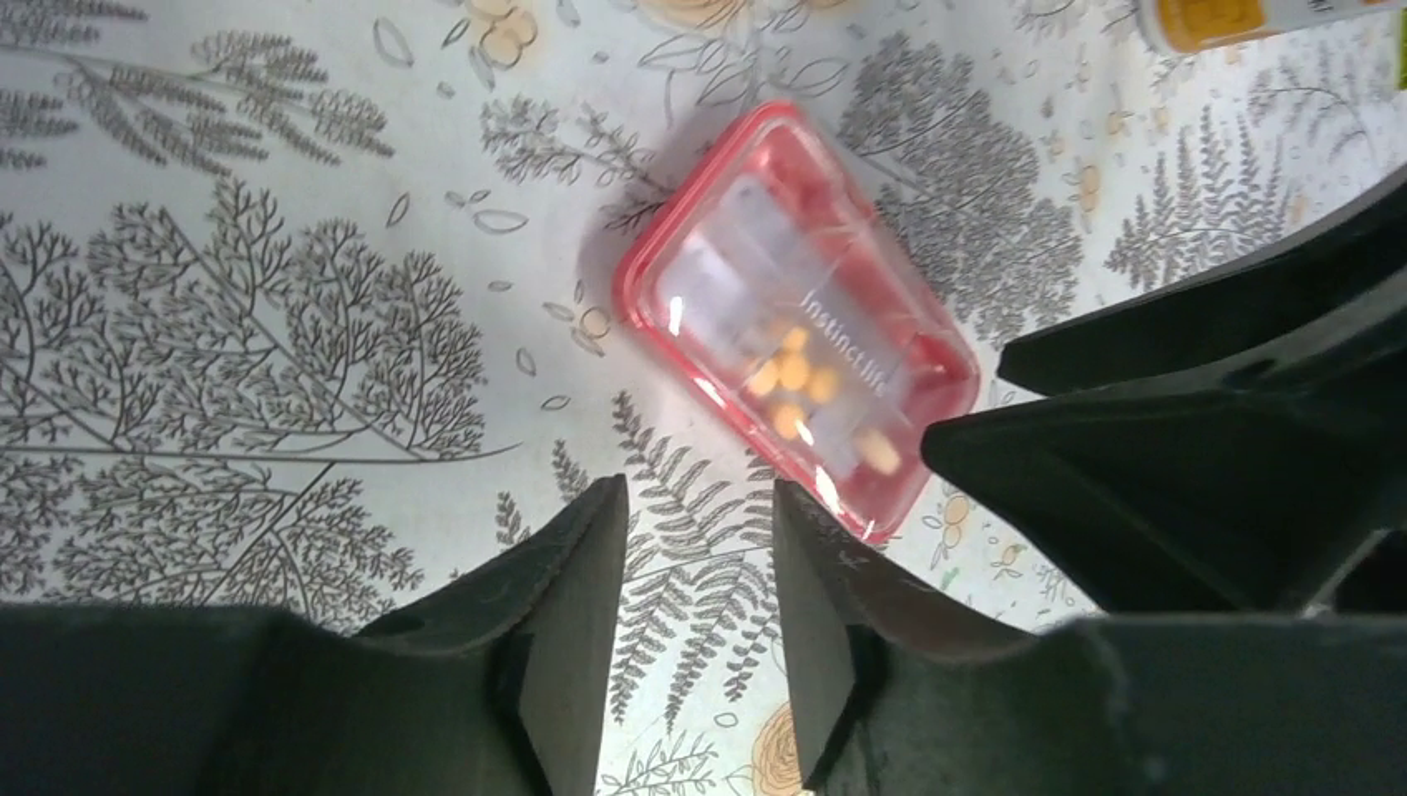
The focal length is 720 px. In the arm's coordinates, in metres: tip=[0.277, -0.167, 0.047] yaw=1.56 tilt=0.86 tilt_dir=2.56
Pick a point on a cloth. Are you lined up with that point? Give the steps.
Cloth: at (334, 189)
Where the gripper would land if it went straight down: (617, 455)
Error right in the image: about -0.060 m
Error up in the image: about 0.062 m
Image right, in the arm's axes = (cos(yaw), sin(yaw)) = (cos(1.56), sin(1.56)) = (0.011, 1.000)
Image up, in the arm's axes = (-sin(yaw), cos(yaw)) = (-1.000, 0.011)
Move = error right * image right + error up * image up = -0.060 * (0.011, 1.000) + 0.062 * (-1.000, 0.011) = (-0.063, -0.059) m
Goal = tip + move = (0.277, -0.167) + (-0.063, -0.059) = (0.214, -0.226) m
Length of the move = sqrt((-0.063)^2 + (-0.059)^2) = 0.086 m
Lined up (within 0.02 m)? 0.086 >= 0.02, so no
